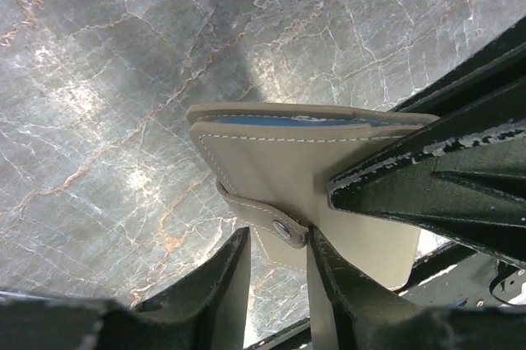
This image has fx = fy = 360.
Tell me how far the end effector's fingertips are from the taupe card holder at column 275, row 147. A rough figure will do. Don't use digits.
five centimetres
